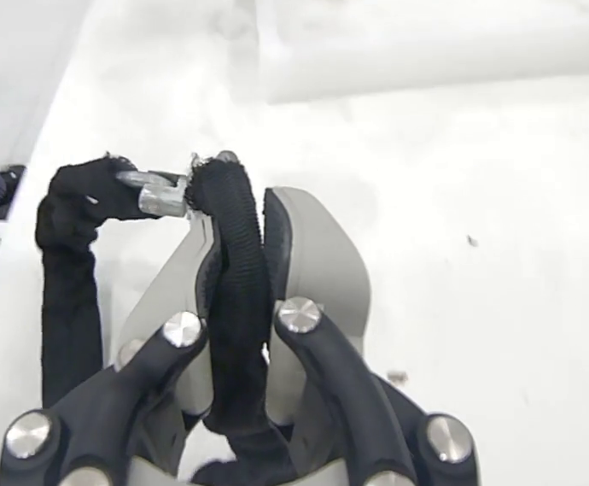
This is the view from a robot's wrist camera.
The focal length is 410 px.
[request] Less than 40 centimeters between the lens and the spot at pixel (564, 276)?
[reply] Yes
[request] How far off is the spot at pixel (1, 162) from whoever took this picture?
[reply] 119.6 centimeters
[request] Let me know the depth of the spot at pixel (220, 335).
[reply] 10.7 centimeters
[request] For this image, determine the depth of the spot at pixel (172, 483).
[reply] 6.0 centimeters
